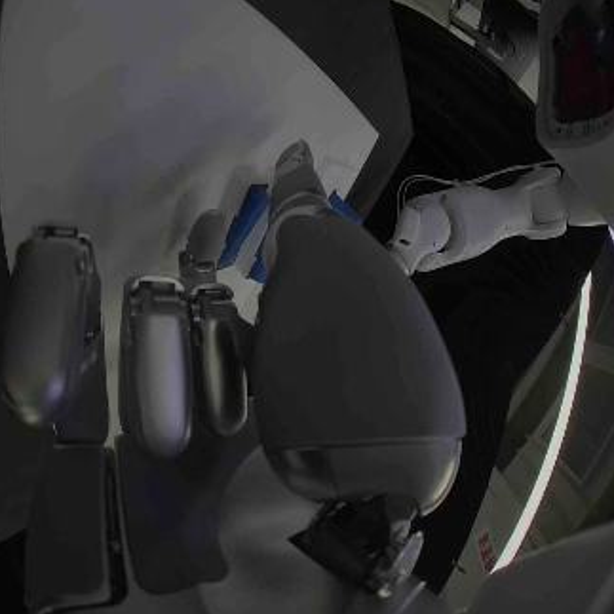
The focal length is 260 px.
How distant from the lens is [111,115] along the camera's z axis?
57 millimetres

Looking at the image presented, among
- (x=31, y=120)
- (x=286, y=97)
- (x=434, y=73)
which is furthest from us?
(x=434, y=73)

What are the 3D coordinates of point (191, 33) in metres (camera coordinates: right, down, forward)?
(-0.038, -0.079, 0.063)

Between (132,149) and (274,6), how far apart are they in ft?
0.28

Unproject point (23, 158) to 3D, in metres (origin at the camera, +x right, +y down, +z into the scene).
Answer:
(-0.082, -0.032, 0.038)

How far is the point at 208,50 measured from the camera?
0.239ft

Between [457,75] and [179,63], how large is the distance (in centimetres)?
150.6

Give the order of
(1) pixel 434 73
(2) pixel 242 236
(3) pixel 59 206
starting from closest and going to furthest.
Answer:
(3) pixel 59 206, (2) pixel 242 236, (1) pixel 434 73

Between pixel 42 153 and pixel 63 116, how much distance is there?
1.2cm

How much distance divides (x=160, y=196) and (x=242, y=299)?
175 mm

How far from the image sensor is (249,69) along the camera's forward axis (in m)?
0.10

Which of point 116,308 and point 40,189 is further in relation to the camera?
point 116,308

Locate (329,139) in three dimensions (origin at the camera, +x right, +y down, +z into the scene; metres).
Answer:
(0.025, -0.118, 0.211)

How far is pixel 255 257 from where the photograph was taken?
0.19m

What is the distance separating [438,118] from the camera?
110.4 centimetres

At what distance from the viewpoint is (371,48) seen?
181 mm

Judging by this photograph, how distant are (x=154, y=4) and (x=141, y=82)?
0.074ft

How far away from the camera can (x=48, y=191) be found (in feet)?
0.17

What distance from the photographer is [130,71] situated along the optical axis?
54mm

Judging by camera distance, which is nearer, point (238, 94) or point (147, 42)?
point (147, 42)

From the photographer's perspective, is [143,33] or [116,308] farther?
[116,308]

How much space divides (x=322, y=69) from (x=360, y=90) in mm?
86

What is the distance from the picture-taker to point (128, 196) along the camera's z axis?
0.08 meters
